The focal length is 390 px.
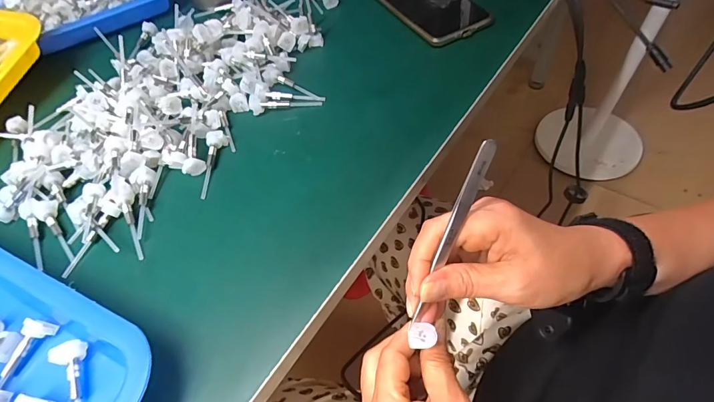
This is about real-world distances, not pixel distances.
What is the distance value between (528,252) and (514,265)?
0.012 meters

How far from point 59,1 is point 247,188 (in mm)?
419

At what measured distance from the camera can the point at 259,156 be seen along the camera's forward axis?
1.136 feet

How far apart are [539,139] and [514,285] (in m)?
1.040

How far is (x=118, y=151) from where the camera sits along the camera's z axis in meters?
0.335

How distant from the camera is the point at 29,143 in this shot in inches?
13.59

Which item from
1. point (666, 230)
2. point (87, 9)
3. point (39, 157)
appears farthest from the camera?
point (87, 9)

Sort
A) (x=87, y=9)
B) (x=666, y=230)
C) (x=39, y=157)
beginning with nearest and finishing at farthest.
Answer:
(x=666, y=230), (x=39, y=157), (x=87, y=9)

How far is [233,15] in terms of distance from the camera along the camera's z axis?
1.419ft

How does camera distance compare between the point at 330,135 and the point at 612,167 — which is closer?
the point at 330,135

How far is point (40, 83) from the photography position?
470 mm

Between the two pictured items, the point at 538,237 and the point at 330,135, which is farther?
the point at 330,135

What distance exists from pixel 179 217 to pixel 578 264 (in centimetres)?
29.4

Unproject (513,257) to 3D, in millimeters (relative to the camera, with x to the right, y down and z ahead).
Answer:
(97, 35, 240)

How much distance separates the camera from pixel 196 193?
33.0 centimetres

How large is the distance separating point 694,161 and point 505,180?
1.853ft

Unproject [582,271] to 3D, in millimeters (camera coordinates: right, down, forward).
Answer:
(140, 44, 241)

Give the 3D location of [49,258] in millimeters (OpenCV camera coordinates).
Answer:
(-243, 45, 307)

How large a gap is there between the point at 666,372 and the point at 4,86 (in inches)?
24.04

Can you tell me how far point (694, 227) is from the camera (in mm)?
290

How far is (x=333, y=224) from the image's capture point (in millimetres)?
304

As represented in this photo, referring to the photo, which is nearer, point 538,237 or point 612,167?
point 538,237

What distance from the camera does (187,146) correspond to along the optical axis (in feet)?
1.130
